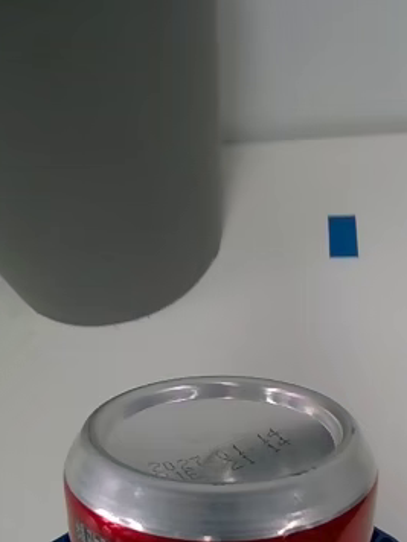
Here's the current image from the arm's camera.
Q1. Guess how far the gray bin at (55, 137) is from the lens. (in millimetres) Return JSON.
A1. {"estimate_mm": 249}

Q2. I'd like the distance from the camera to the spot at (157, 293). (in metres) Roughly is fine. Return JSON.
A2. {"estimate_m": 0.37}

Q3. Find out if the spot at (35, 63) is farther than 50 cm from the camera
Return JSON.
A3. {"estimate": false}

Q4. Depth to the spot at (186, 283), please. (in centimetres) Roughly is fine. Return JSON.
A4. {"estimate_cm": 38}

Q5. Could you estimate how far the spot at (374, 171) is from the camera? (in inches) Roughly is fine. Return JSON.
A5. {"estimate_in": 18}

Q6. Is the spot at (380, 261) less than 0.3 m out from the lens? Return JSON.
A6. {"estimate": false}

